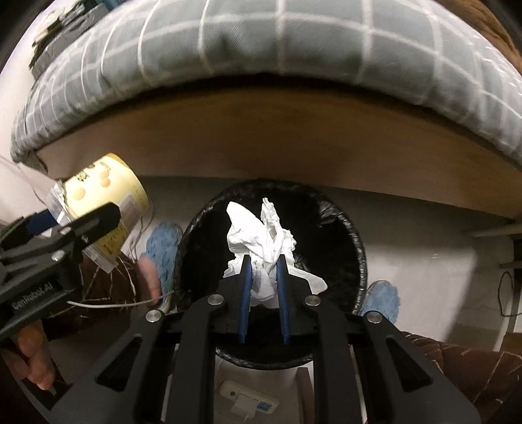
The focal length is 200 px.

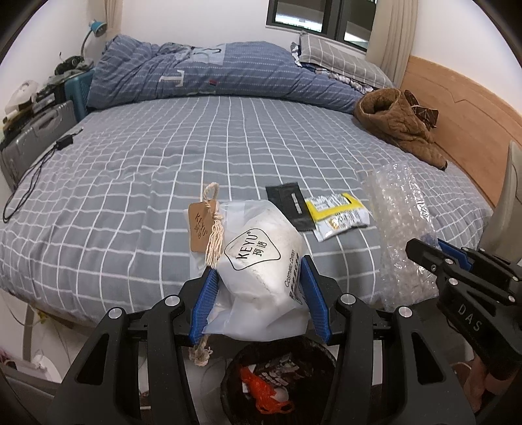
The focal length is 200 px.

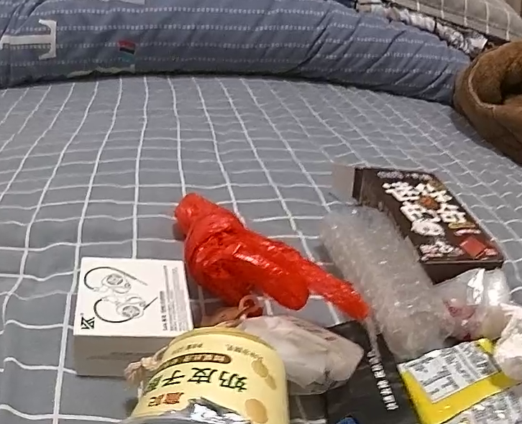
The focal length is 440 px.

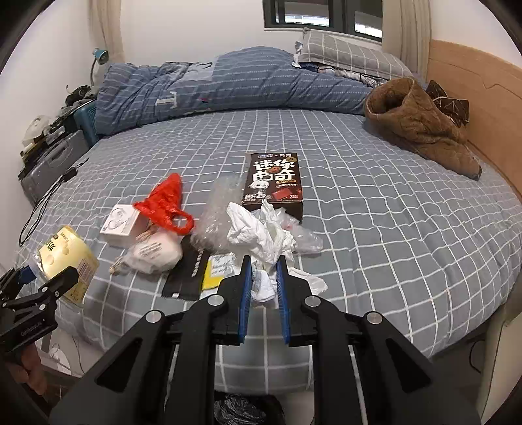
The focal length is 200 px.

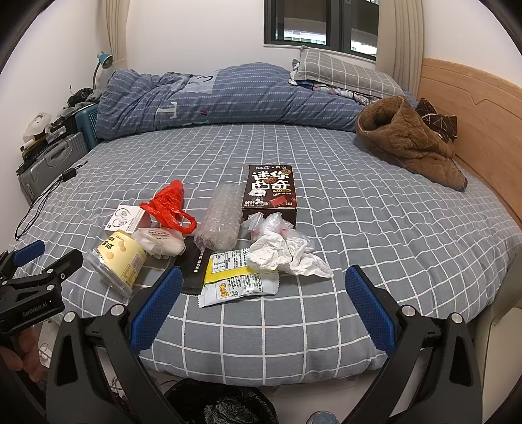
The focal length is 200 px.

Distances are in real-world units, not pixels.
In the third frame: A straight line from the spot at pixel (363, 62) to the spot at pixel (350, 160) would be 451 mm long.
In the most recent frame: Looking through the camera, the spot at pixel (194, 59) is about 951 mm away.
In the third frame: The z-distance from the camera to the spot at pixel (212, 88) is 850 mm.
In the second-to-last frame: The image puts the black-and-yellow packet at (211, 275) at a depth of 239 mm.
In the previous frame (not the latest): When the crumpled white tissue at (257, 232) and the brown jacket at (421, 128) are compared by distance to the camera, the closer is the crumpled white tissue.
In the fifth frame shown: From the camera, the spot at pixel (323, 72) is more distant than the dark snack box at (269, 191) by 444 mm.
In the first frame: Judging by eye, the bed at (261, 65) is 102 mm from the camera.
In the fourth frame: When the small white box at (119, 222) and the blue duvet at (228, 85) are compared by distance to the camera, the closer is the small white box.
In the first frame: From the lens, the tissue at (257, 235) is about 119 mm away.
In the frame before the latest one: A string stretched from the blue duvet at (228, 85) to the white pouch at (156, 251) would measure 786 mm.
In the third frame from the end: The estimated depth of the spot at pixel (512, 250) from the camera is 455 mm.
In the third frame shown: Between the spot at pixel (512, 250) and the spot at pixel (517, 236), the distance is 42 mm.
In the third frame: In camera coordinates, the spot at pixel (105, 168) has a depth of 497 mm.
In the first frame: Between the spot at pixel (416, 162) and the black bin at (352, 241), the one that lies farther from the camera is the black bin at (352, 241).
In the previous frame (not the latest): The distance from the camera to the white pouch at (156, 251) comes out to 239 mm.
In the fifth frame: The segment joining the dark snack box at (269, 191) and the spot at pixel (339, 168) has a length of 298 mm.
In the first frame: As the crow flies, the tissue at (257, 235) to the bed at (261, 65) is 107 mm.
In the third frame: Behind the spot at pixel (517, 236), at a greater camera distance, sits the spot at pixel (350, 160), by 119 mm.
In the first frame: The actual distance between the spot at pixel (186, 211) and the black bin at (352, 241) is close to 484 mm.
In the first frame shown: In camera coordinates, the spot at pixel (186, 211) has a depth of 579 mm.
